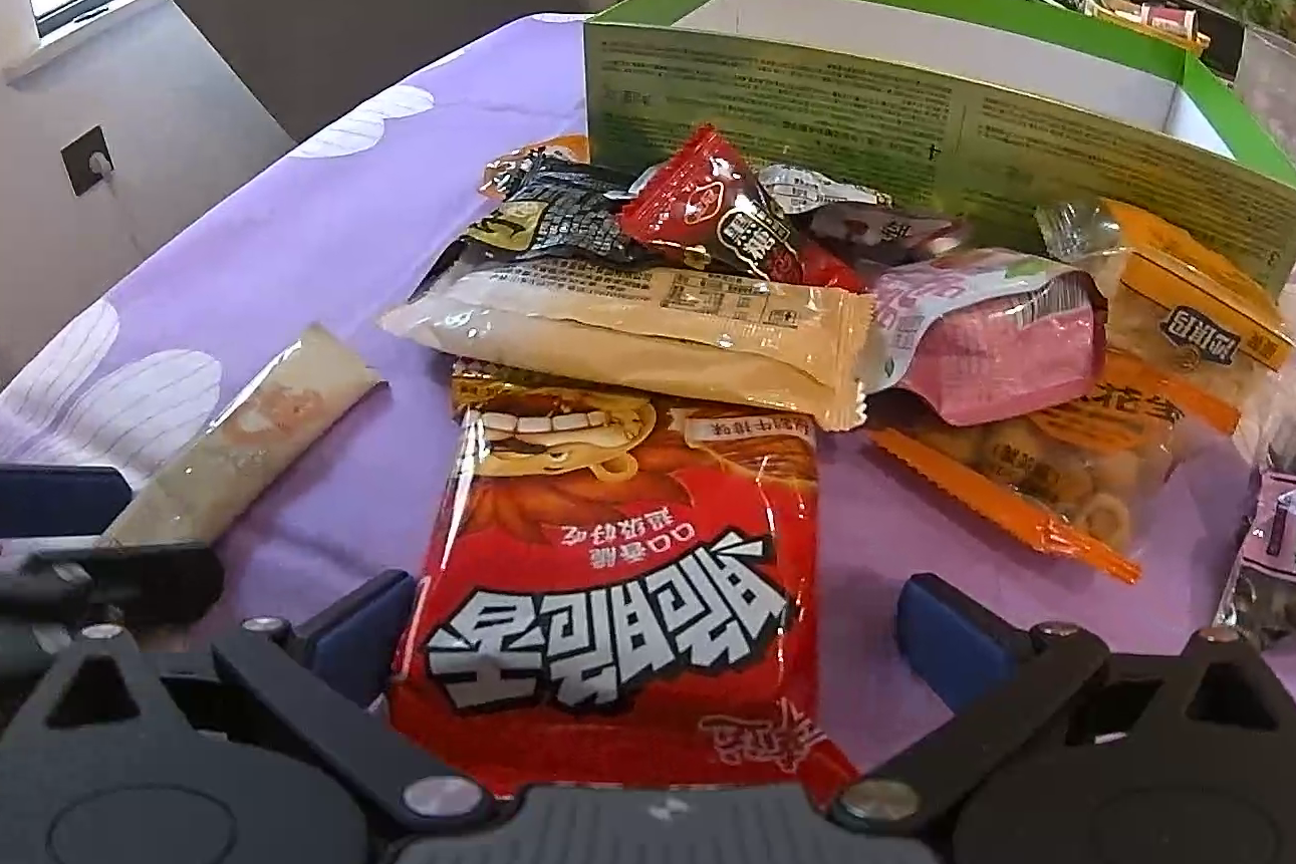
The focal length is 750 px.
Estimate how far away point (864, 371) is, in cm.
16.1
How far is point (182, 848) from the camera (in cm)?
4.2
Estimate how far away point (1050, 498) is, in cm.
14.8
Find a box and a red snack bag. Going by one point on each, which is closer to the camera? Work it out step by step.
Box: at (981, 104), depth ≈ 20.7 cm
Red snack bag: at (617, 603), depth ≈ 12.2 cm
Depths: 12.2 < 20.7
Answer: red snack bag
